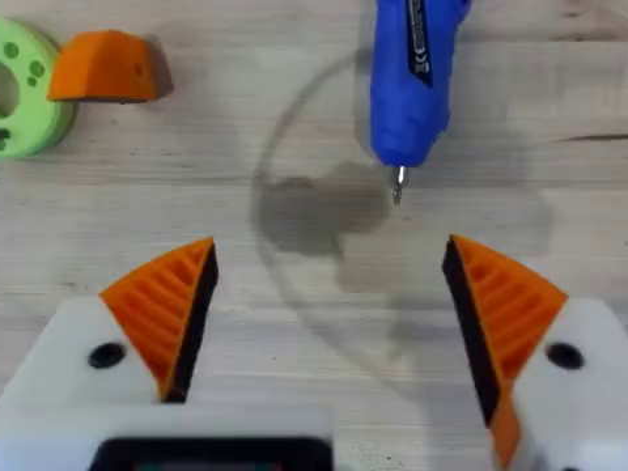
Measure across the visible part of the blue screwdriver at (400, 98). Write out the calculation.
Actual size ≈ 4.5 cm
Opposite edges: (370, 96), (448, 102)
Apparent size = sqrt((448 - 370)^2 + (102 - 96)^2) = 78 px
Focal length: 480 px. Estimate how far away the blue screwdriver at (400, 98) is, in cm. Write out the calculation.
Distance from the camera = focal length * actual size / apparent size = 480 * 4.5 / 78 = 27.7 cm
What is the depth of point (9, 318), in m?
0.368
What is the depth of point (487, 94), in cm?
30.6
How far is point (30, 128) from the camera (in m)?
0.310
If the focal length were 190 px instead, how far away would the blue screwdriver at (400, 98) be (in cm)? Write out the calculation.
Distance from the camera = focal length * actual size / apparent size = 190 * 4.5 / 78 = 11.0 cm
